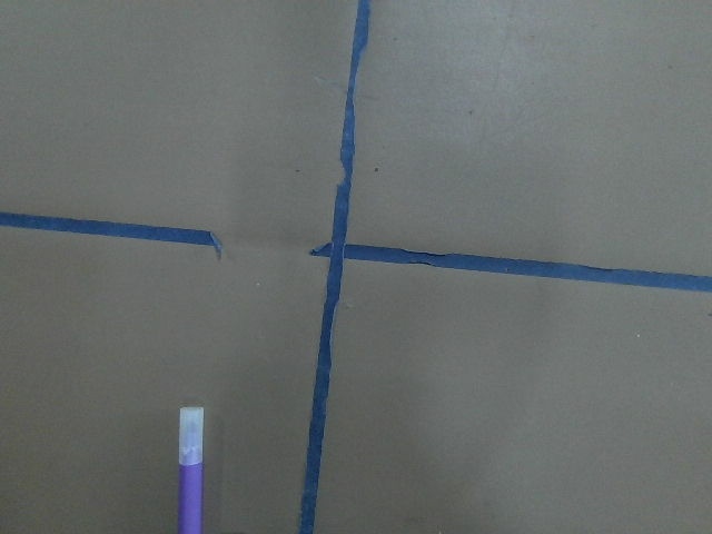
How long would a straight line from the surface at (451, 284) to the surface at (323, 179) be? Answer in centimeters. about 11 centimeters
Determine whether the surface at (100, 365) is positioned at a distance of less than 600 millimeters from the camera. yes
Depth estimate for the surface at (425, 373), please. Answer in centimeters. about 34 centimeters
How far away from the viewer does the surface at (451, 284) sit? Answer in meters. about 0.34 meters
